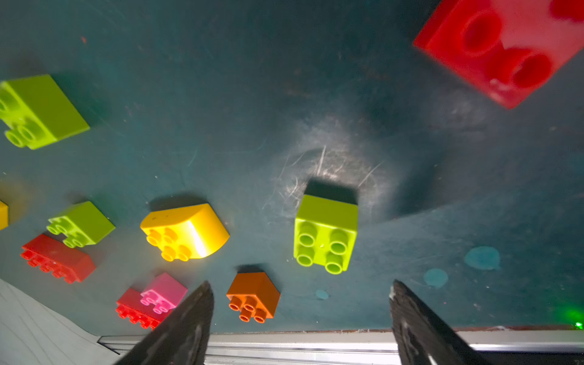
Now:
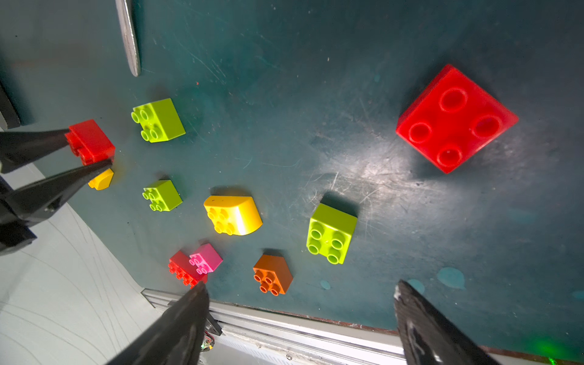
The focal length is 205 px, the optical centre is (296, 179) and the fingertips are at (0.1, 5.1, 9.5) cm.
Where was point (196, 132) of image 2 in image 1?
[106, 123]
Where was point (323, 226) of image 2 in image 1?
[315, 226]
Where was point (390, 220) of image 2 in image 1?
[403, 200]
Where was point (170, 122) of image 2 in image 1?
[57, 113]
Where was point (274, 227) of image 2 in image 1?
[246, 238]
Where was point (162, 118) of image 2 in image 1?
[36, 106]
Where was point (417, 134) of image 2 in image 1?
[475, 38]
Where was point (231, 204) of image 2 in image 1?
[180, 219]
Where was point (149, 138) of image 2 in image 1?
[24, 142]
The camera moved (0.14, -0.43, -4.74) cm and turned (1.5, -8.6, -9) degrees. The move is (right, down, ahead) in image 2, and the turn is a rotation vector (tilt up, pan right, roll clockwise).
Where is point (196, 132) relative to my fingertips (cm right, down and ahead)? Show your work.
Same point in image 1: (106, 123)
Lens distortion: small
Corrected for the turn = (106, 123) rotated by (-1.5, 8.6, 9) degrees = (167, 111)
Parallax in x = 167 - 196 = -29 px
Pixels from centre = 167 - 296 = -129 px
Depth = (focal length * move right - pixels from centre * move ahead) / parallax = (205 * 0.14 - (-129) * (-4.74)) / (-29) = (28.7 - 611.46) / (-29) = -582.76 / (-29) = 20.1 cm
Right of the camera: about -9.8 cm
Down from the camera: about -4.3 cm
Offset = (right, down, depth) - fingertips = (-9.8, -4.3, 20.1) - (0.1, 5.1, 9.5) = (-9.9, -9.4, 10.6) cm
If I closed now, would that point be between the fingertips? no
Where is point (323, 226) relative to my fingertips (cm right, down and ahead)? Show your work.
Same point in image 1: (315, 226)
Lens distortion: small
Corrected for the turn = (315, 226) rotated by (-1.5, 8.6, 9) degrees = (338, 238)
Parallax in x = 338 - 323 = 15 px
Pixels from centre = 338 - 296 = 42 px
Depth = (focal length * move right - pixels from centre * move ahead) / parallax = (205 * 0.14 - 42 * (-4.74)) / 15 = (28.7 - (-199.08)) / 15 = 227.78 / 15 = 15.2 cm
Right of the camera: about 2.0 cm
Down from the camera: about 3.3 cm
Offset = (right, down, depth) - fingertips = (2.0, 3.3, 15.2) - (0.1, 5.1, 9.5) = (1.9, -1.8, 5.7) cm
If I closed now, would that point be between the fingertips? no
